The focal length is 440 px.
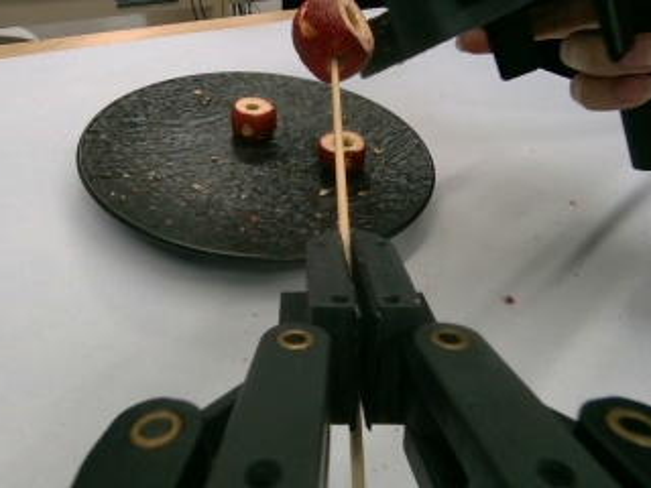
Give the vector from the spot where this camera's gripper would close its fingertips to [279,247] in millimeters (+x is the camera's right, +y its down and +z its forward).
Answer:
(-25, -6, 92)

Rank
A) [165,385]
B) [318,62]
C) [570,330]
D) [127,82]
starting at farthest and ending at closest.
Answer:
1. [127,82]
2. [570,330]
3. [318,62]
4. [165,385]

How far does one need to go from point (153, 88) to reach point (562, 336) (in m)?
0.291

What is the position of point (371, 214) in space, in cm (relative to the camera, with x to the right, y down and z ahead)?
(2.4, -1.6, 23.9)

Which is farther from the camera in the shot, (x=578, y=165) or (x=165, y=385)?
(x=578, y=165)

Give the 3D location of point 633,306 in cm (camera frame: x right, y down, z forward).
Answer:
(15.9, 3.2, 23.7)

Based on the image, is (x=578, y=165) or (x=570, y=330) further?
(x=578, y=165)

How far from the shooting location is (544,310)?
22.6 centimetres

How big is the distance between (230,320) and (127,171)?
107 millimetres

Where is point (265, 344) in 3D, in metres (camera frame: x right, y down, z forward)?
(-0.010, 0.016, 0.070)

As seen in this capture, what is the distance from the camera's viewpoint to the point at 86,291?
0.193 meters

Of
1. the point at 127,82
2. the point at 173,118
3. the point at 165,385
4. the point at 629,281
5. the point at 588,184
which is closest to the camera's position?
the point at 165,385

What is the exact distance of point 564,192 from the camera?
0.316 meters

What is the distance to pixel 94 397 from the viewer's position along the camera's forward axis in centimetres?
15.8

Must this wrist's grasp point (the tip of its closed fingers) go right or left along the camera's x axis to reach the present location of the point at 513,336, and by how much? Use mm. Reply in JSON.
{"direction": "right", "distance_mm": 84}

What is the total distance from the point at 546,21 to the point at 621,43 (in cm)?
5.7

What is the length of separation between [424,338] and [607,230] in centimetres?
26.9

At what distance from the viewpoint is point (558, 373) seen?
19.8cm

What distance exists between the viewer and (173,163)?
0.840 feet

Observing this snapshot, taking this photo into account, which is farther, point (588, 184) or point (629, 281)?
point (588, 184)

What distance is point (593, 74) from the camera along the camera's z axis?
0.213 meters

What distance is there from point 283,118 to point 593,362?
9.26 inches

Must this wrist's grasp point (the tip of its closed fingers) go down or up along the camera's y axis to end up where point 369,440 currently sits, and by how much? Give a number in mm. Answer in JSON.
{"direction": "down", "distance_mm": 65}

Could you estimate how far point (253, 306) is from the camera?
20.1cm

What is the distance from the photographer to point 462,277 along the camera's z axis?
236mm

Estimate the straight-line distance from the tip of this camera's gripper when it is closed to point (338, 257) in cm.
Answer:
1.8

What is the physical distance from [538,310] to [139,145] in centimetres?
23.8
